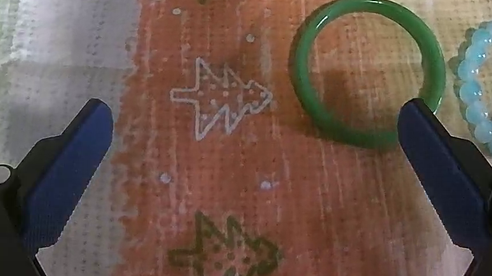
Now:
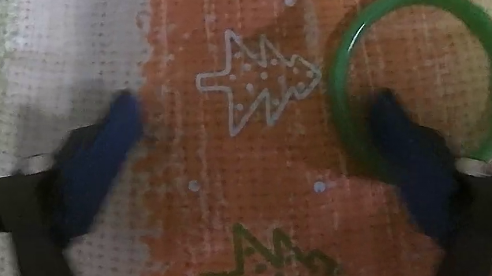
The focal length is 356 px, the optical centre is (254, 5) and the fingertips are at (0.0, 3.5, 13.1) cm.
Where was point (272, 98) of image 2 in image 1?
[231, 112]
